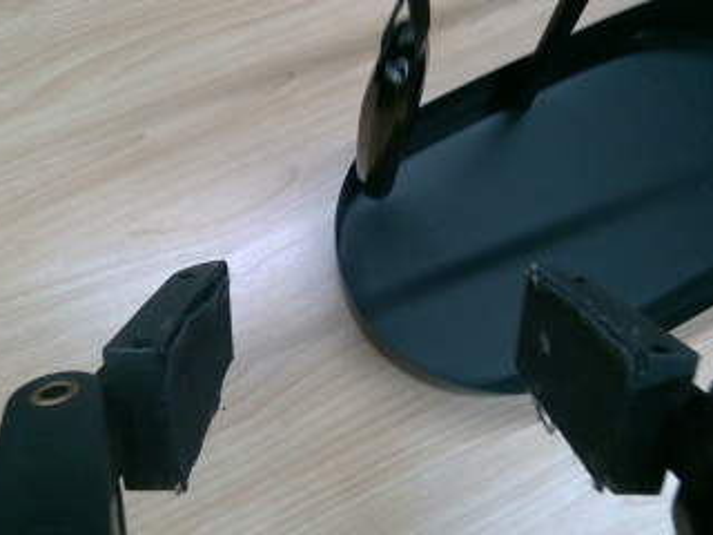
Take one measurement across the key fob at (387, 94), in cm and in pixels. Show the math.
Real size ≈ 1.9 cm
Endpoints: (366, 89), (417, 102)
Size in the image = sqrt((417 - 366)^2 + (102 - 89)^2) = 53 px
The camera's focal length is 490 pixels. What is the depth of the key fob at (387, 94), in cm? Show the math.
Depth = focal length * real size / size in the image = 490 * 1.9 / 53 = 17.6 cm
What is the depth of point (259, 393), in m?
0.24
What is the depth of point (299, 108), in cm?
28.9
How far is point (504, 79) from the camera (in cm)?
26.6
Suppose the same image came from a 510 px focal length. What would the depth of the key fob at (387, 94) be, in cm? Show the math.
Depth = focal length * real size / size in the image = 510 * 1.9 / 53 = 18.3 cm
